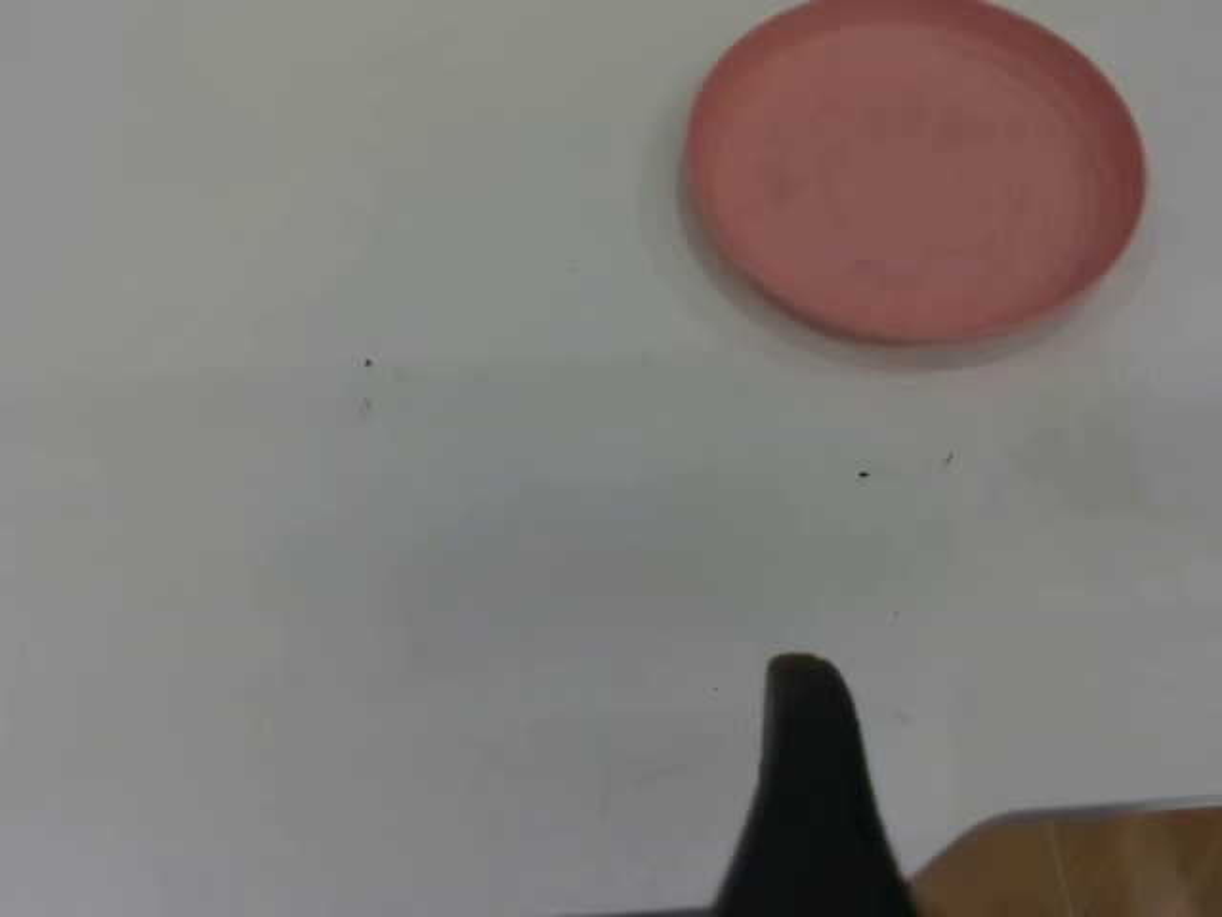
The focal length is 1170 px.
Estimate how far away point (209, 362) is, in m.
0.498
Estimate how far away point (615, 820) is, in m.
0.415
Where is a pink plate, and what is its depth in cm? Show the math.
Location: (919, 170)
Endpoints: (690, 171), (1144, 171)
Size in pixels = 1144 - 690 = 454 px
Actual size ≈ 19.8 cm
Depth = focal length × actual size / size in pixels = 1170 × 19.8 / 454 = 51.0 cm
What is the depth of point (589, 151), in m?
0.544
